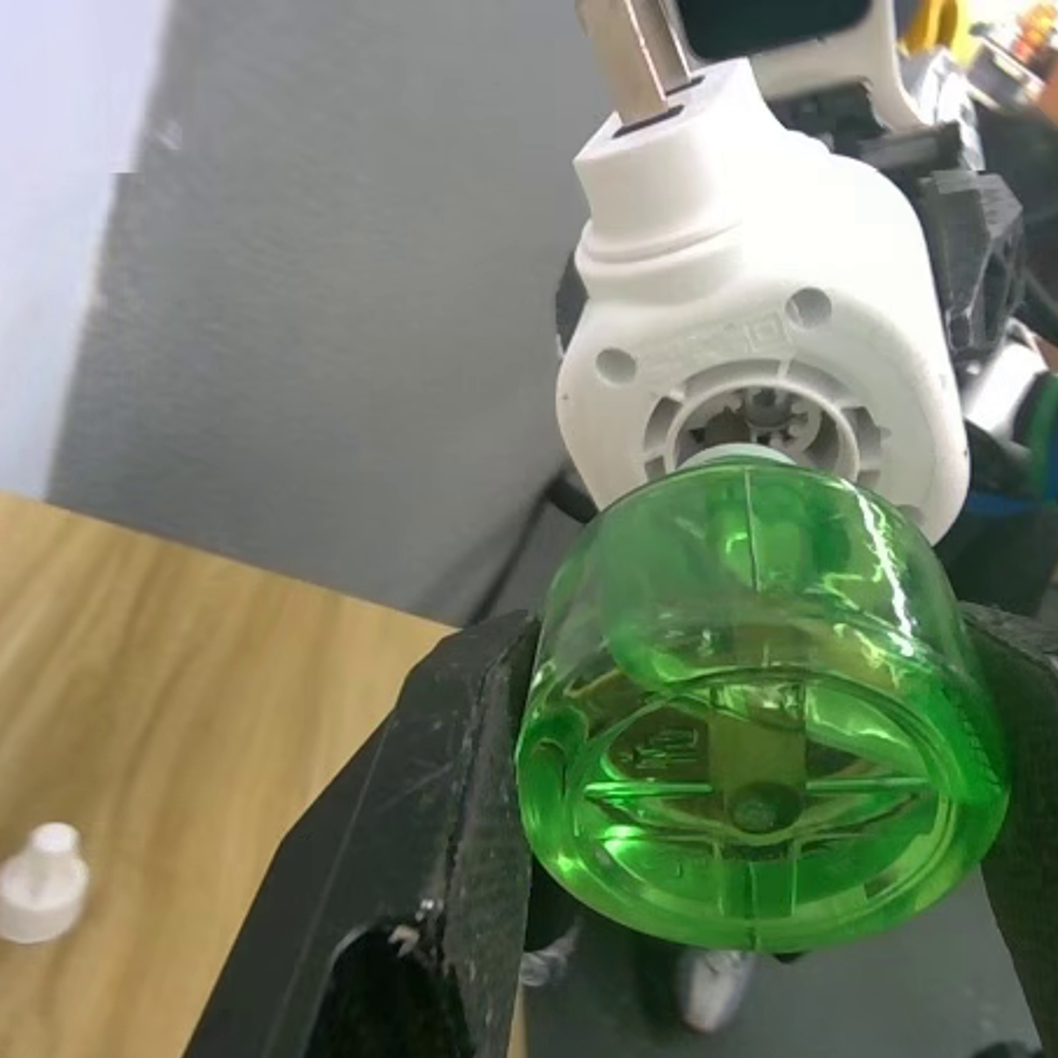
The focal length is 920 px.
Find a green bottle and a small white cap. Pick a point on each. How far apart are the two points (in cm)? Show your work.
Green bottle: at (764, 757), depth ≈ 8.0 cm
Small white cap: at (38, 900), depth ≈ 29.2 cm
Offset in the image plane ≈ 23.0 cm
Depth offset = 29.2 - 8.0 = 21.2 cm
Distance = √(offset in the image plane² + depth offset²) = √(23.0² + 21.2²) = 31.3 cm
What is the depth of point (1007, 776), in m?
0.079
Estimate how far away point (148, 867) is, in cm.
33.0
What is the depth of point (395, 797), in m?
0.066
